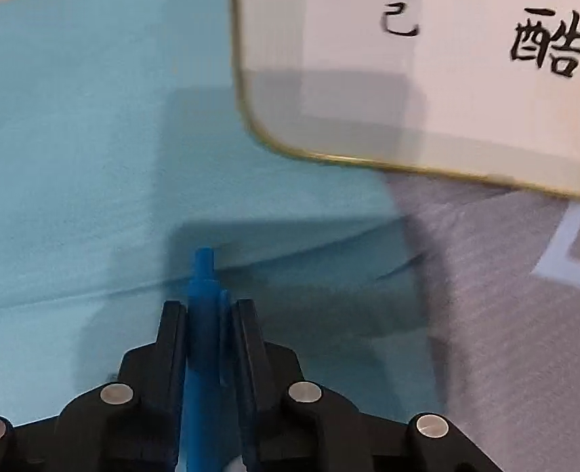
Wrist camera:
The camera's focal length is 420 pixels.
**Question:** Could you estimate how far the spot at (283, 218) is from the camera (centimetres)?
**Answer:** 14 cm

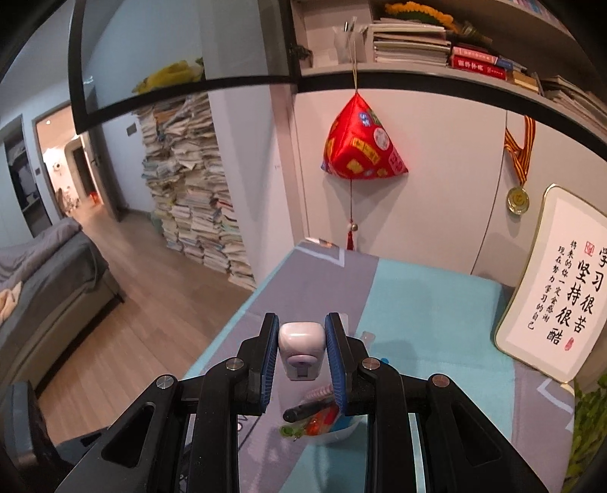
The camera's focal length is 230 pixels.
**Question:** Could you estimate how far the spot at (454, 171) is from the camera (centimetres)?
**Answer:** 42 cm

